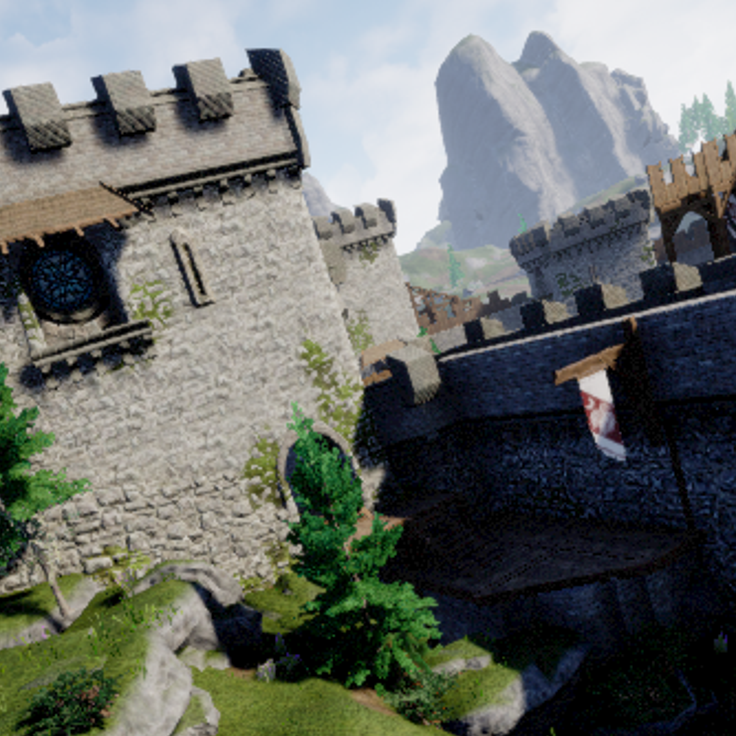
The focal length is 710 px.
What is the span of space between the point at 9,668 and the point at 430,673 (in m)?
10.9

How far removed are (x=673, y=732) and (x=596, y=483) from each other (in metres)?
9.18

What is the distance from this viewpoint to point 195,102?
87.2 ft

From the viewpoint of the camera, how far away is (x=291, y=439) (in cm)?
2737

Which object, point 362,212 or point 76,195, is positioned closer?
point 76,195

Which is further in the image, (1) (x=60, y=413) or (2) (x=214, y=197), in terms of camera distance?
(2) (x=214, y=197)

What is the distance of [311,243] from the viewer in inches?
1143

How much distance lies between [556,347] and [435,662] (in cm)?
1149

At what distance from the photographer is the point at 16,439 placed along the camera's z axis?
1783 centimetres

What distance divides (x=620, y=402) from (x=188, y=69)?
18.4 metres

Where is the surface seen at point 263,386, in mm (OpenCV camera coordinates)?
(-4076, 836, 27174)

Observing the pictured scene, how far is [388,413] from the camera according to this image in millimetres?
29556

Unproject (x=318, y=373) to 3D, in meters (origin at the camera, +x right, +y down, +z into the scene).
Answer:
(-2.04, 0.37, 28.45)

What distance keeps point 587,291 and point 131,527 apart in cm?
1921

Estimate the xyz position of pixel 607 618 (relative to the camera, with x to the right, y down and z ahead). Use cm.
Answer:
(744, 785, 2157)

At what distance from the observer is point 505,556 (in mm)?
25119

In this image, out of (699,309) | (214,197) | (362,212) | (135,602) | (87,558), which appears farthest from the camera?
(362,212)

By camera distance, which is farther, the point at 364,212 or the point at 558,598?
the point at 364,212

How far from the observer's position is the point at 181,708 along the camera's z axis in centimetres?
1480

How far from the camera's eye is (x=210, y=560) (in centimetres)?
2448

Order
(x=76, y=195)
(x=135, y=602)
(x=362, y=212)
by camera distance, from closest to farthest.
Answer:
(x=135, y=602) → (x=76, y=195) → (x=362, y=212)

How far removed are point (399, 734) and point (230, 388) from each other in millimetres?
14678

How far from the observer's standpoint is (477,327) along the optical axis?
34.6 metres
